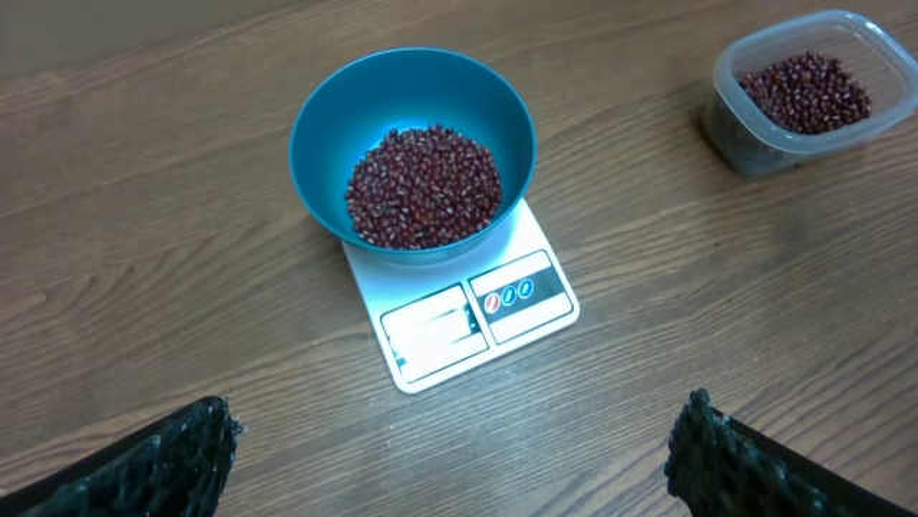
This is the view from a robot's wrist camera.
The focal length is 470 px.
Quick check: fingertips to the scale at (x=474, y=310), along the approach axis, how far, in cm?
23.2 centimeters

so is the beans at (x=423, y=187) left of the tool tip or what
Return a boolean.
true

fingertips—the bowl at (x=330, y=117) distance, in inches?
12.0 inches

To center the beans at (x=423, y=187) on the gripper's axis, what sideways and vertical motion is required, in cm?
left: 2.9 centimeters; down: 3.7 centimeters

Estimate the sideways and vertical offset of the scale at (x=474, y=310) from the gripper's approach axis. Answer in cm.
right: 1.0 centimeters; down: 12.0 centimeters

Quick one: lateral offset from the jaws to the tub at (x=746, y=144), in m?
right: 0.240 meters

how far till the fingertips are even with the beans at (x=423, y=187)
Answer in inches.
11.1 inches

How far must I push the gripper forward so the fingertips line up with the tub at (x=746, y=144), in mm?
323 millimeters

